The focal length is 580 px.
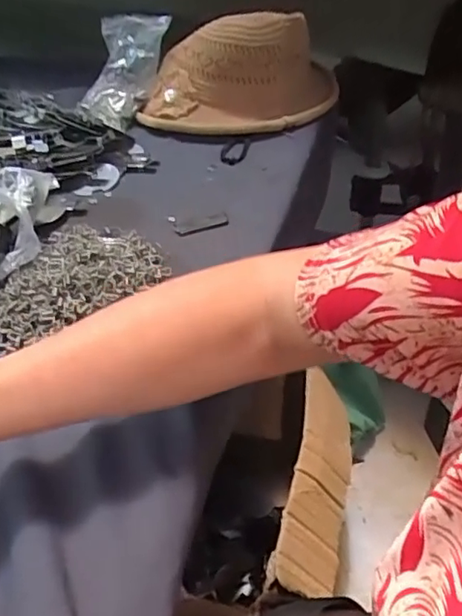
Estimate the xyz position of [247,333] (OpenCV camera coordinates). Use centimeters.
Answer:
(1.0, 1.5, 33.6)

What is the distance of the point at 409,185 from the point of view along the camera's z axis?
1112 millimetres

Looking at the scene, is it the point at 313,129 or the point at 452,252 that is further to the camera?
the point at 313,129

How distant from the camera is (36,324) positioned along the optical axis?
0.45 meters

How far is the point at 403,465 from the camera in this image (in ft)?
2.97

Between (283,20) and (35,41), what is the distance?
397mm

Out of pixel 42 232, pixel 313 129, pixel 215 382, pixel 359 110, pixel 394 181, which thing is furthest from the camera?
pixel 394 181

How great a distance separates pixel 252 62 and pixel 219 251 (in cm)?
23.0

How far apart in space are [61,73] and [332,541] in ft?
2.46

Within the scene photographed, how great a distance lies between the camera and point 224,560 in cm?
79.7

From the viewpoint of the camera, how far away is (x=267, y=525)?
32.81 inches

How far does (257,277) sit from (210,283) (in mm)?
28

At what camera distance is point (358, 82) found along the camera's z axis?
2.908 feet

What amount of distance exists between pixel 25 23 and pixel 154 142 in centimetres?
27.9

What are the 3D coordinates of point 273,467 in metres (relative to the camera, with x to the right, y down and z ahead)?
(0.066, 0.246, 0.897)

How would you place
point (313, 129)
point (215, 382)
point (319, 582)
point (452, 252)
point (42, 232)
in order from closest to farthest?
point (452, 252) → point (215, 382) → point (42, 232) → point (319, 582) → point (313, 129)

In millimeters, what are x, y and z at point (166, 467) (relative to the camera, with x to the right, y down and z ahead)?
(-40, 100, 366)

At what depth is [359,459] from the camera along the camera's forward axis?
91.7 cm

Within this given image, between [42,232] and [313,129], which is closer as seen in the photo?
[42,232]

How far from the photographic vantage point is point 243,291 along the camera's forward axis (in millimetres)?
336

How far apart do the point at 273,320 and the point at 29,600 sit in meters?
0.20

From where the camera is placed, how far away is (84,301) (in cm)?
46.8

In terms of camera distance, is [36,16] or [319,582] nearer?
[319,582]
